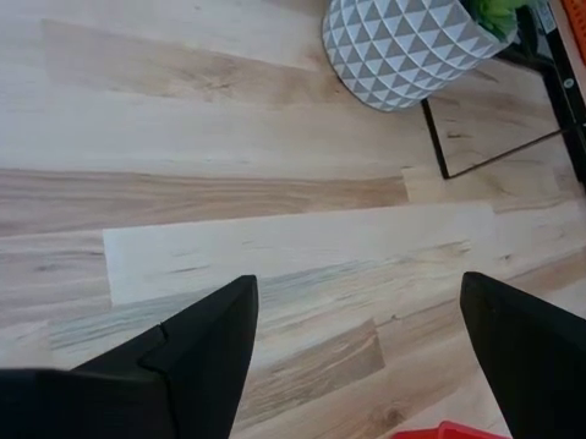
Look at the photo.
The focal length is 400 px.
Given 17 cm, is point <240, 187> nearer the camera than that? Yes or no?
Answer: No
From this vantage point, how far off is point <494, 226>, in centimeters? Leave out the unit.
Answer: 45.7
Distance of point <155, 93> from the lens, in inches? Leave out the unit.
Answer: 10.7
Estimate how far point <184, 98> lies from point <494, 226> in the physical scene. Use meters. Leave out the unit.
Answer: 0.375
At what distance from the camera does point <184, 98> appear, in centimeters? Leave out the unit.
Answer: 28.1
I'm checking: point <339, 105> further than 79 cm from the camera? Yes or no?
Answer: No
